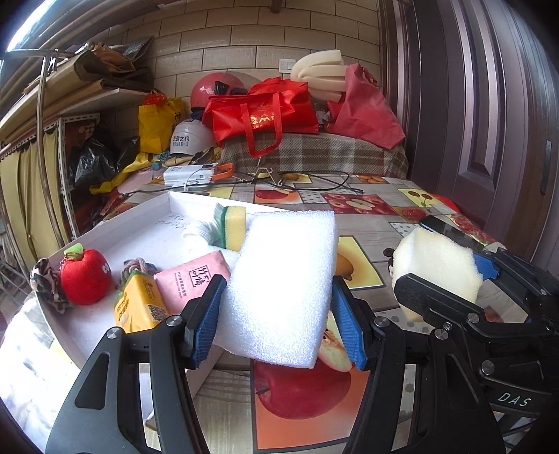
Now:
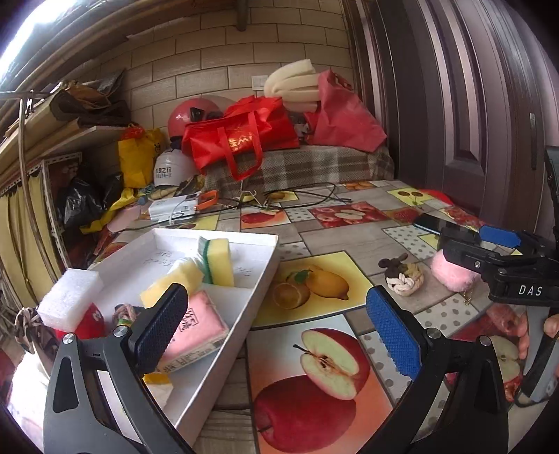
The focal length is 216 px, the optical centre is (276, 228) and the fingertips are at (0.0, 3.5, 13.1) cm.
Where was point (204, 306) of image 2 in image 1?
[218, 265]
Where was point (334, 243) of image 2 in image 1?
[343, 228]
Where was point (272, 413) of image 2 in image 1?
[271, 377]
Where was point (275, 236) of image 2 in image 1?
[290, 212]
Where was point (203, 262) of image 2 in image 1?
[218, 227]
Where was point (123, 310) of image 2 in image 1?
[134, 264]
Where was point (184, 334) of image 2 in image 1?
[197, 289]
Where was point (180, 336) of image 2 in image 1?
[193, 290]
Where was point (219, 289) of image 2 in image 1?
[232, 254]
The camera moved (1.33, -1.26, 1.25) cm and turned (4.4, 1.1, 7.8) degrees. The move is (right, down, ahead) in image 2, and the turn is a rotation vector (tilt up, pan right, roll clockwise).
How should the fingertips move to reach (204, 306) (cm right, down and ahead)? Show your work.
Same point in image 1: (218, 265)
Lens distortion: too large to triangulate
Estimated depth ≈ 16.5 cm
Right of the camera ≈ -6.0 cm
Down from the camera ≈ 6.5 cm
From the fingertips = (right, down, depth) - fingertips = (-6.0, 6.5, 16.5) - (0.0, 3.5, 13.1) = (-6.0, 3.0, 3.4) cm
Between the fingers? no
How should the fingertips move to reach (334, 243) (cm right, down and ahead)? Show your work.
Same point in image 1: (343, 228)
Lens distortion: small
Without the rotation = (343, 228) rotated by (-4.4, -1.1, -7.8) degrees = (339, 236)
Parallax in y = 236 - 243 = -7 px, too small to triangulate
Estimated depth ≈ 34.8 cm
Right of the camera ≈ 9.5 cm
Down from the camera ≈ 2.5 cm
From the fingertips = (right, down, depth) - fingertips = (9.5, 2.5, 34.8) - (0.0, 3.5, 13.1) = (9.5, -1.0, 21.7) cm
Between the fingers? no
